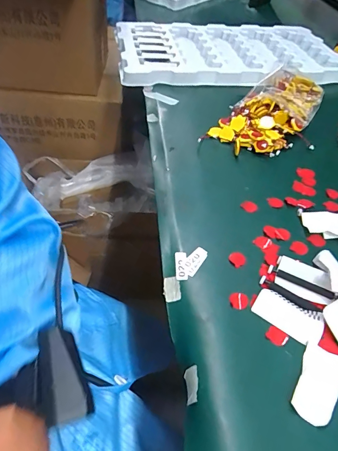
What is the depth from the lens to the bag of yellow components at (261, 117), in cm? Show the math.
Edge pixels: (199, 139), (322, 89)
Physical span parallel to the image plane ~ 19.7 cm
Span in pixels = sqrt((322 - 199)**2 + (139 - 89)**2) = 133 px
Focal length ~ 340 px
Depth = focal length * physical span / span in pixels = 340 * 19.7 / 133 = 50.4 cm
